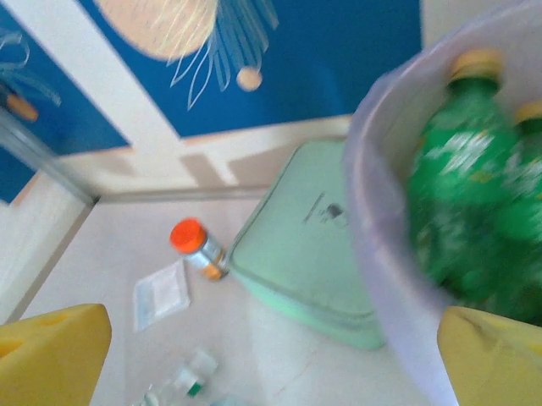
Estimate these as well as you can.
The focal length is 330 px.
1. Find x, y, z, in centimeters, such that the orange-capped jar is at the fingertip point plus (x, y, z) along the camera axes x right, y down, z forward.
(-11.3, 1.8, 38.1)
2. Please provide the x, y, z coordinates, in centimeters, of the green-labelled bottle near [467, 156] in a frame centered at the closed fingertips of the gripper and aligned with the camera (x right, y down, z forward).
(11.4, -6.1, 9.8)
